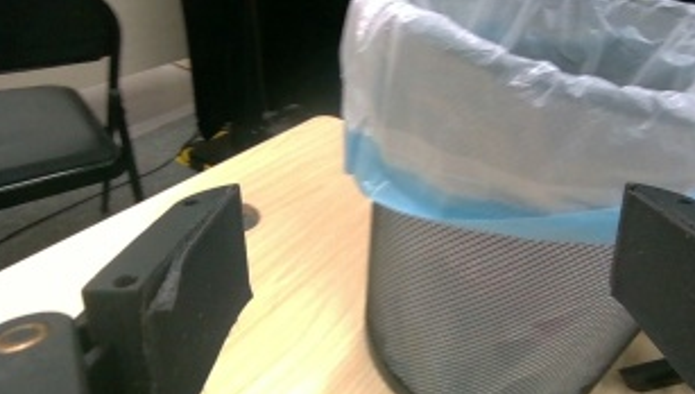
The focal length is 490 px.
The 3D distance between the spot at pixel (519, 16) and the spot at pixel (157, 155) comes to 1.61 m.
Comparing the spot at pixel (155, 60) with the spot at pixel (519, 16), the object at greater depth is the spot at pixel (155, 60).
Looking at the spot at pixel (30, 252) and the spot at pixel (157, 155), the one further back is the spot at pixel (157, 155).
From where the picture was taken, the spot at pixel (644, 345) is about 0.42 m away.
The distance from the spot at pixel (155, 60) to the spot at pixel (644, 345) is 1.76 m.
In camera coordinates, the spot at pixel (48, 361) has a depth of 0.06 m.
